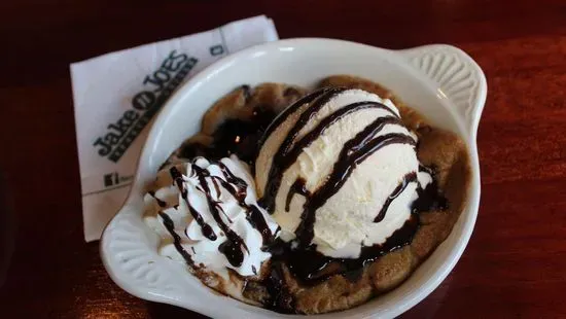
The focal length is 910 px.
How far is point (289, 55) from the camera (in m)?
0.481
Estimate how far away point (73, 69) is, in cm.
52.0
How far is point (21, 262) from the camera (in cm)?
47.1
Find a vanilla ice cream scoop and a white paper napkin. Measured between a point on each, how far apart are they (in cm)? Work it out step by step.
Vanilla ice cream scoop: at (340, 171), depth ~ 41.5 cm
White paper napkin: at (135, 102), depth ~ 51.2 cm
Difference across the image ~ 11.5 cm
Depth difference = 51.2 - 41.5 = 9.7 cm
Straight-line distance = sqrt(difference across the image**2 + depth difference**2) = sqrt(11.5**2 + 9.7**2) = 15.0 cm
